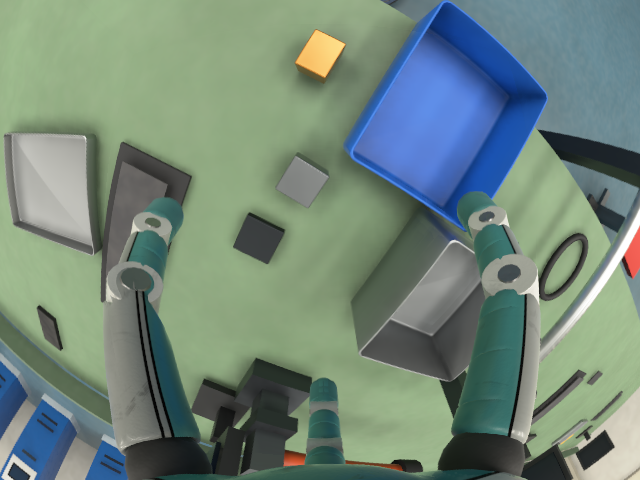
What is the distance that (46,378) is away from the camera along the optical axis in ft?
1.699

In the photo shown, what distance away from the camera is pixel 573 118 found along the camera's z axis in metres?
0.964

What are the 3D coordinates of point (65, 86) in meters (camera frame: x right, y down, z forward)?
(-0.450, -0.271, 0.281)

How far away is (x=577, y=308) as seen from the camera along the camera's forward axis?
263 millimetres

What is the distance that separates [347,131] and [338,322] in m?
0.320

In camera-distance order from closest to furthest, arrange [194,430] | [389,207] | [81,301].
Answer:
[194,430] < [389,207] < [81,301]

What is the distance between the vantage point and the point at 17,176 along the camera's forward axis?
0.335 metres

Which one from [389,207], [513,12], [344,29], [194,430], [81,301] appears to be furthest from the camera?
[513,12]

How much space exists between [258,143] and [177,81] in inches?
6.10

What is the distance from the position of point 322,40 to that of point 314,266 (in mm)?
317

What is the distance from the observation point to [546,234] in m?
0.406

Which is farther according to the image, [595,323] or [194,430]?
[595,323]

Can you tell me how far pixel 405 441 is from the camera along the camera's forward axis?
72.2 cm

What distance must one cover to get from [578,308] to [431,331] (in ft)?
0.935

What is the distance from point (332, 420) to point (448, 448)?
0.349ft

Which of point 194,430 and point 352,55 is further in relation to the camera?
point 352,55

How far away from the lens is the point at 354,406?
1.973 ft

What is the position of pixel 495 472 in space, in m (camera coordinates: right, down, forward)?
(0.030, 0.040, 0.028)

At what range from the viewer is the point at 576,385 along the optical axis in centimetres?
66.5

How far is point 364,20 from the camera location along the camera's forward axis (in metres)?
0.277

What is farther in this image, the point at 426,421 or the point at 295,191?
the point at 426,421

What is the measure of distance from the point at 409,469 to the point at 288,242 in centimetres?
56.9

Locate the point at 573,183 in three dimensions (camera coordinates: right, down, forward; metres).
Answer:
(0.487, -0.108, 0.362)
